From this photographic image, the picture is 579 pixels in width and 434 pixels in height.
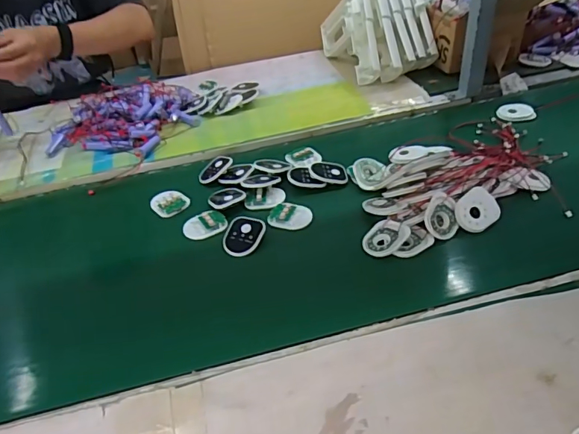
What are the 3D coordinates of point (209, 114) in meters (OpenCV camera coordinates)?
(-0.150, -0.192, 0.852)

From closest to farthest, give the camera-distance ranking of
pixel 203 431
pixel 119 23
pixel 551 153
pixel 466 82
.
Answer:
pixel 203 431
pixel 551 153
pixel 466 82
pixel 119 23

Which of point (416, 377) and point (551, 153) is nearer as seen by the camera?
point (416, 377)

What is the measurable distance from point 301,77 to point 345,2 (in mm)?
174

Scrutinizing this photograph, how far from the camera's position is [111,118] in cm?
80.7

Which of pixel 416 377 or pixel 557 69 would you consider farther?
pixel 557 69

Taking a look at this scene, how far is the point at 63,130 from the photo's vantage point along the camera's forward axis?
32.10 inches

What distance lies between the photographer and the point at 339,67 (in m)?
0.959

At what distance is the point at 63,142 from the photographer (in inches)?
31.15

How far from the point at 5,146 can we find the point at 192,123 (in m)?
0.341

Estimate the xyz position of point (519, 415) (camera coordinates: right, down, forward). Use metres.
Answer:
(0.194, 0.168, 0.384)

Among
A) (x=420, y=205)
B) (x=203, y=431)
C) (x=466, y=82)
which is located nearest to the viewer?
(x=203, y=431)

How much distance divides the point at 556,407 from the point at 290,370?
0.756 ft

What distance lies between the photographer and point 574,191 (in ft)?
1.994

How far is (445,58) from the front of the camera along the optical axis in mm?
879

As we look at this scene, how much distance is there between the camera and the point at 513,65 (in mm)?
877

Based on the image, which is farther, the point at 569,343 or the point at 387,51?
the point at 387,51

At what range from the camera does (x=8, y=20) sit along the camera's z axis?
1.010 meters

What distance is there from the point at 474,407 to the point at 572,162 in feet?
1.416

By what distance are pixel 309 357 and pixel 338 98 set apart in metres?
0.522

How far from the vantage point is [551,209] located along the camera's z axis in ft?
1.922

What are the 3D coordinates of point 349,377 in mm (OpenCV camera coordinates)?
(56, 150, 425)

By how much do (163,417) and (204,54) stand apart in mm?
931
